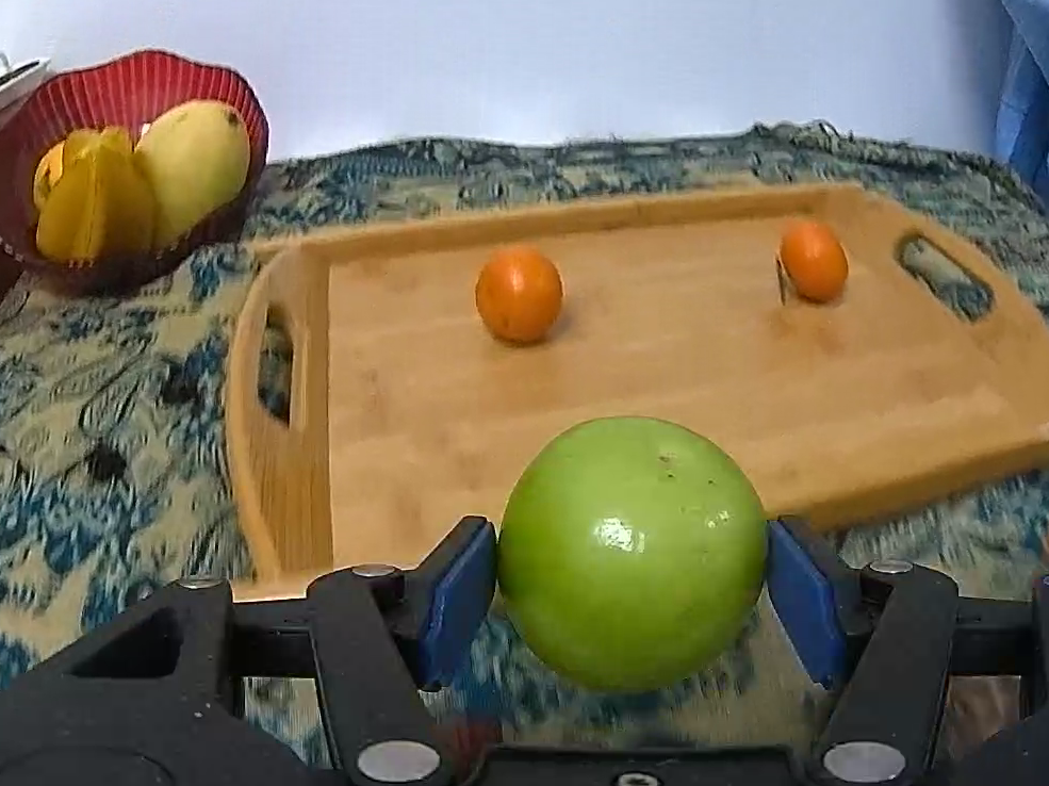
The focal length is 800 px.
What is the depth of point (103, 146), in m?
0.369
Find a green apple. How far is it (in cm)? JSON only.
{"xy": [630, 540], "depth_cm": 13.2}
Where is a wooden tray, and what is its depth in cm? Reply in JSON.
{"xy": [867, 405], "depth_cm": 34.7}
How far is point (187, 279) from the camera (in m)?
0.429
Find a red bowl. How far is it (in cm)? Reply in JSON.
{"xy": [128, 87], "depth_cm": 51.9}
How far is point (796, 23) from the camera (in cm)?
75.7
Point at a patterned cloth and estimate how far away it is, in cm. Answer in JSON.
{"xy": [63, 482], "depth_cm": 28.7}
